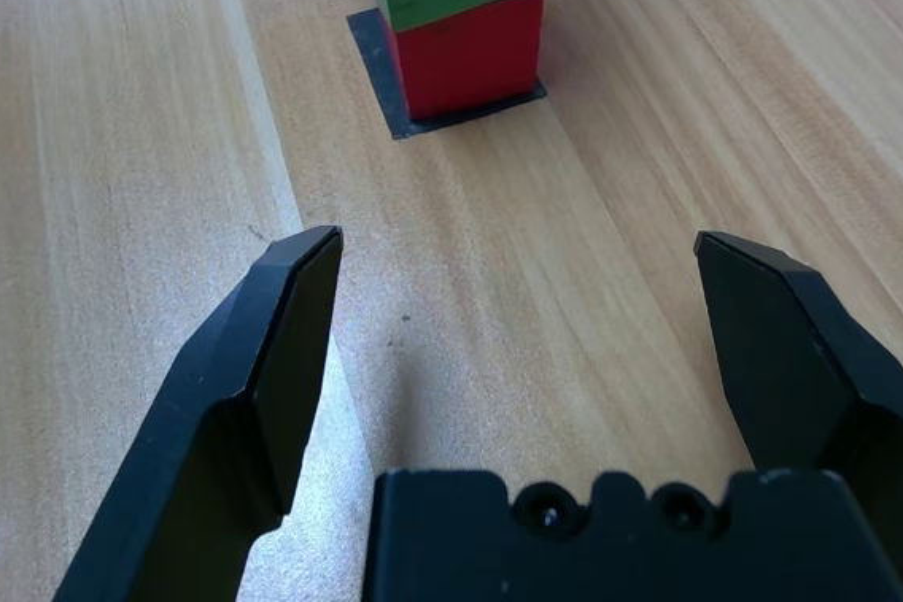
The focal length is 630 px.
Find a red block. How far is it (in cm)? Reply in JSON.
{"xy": [472, 57], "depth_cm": 17.5}
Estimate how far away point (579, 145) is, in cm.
18.7
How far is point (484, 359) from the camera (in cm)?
15.8
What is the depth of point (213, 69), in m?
0.20
